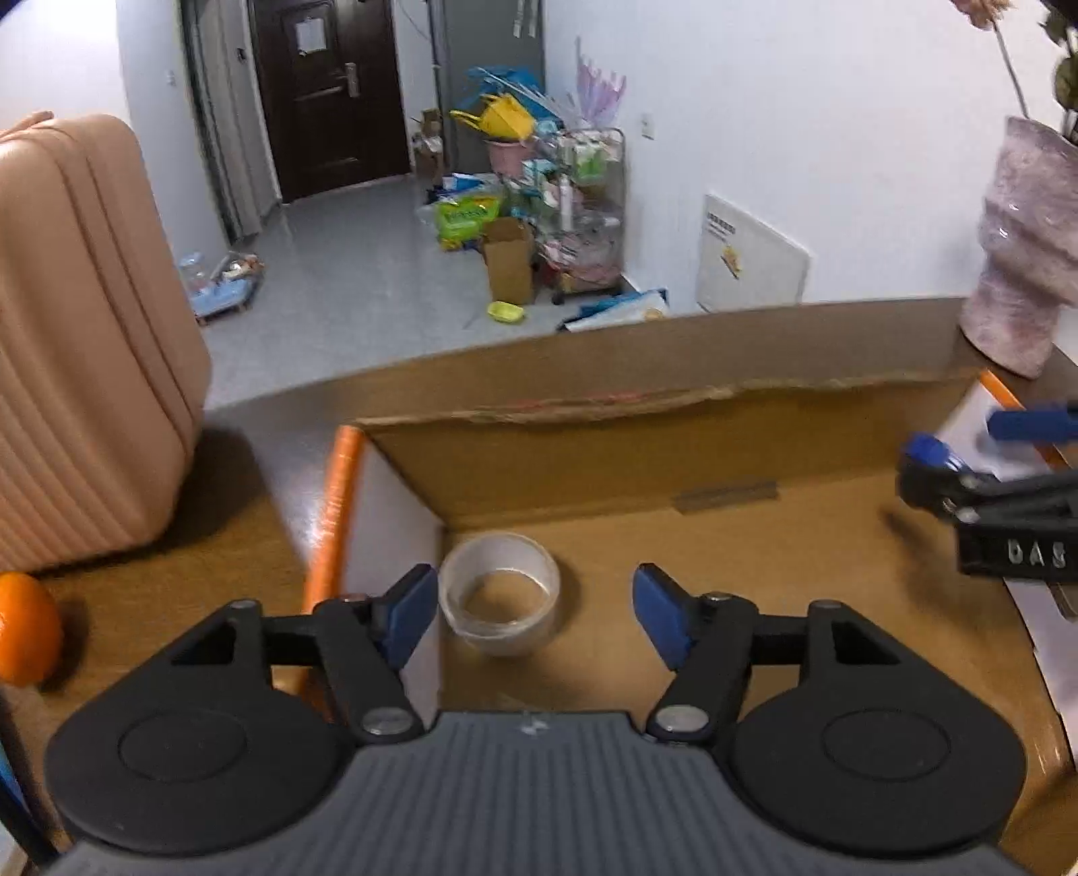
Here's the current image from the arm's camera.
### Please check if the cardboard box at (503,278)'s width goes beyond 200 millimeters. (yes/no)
No

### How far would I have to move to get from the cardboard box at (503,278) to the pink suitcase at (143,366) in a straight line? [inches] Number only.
66.0

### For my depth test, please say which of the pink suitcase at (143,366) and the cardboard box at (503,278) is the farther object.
cardboard box

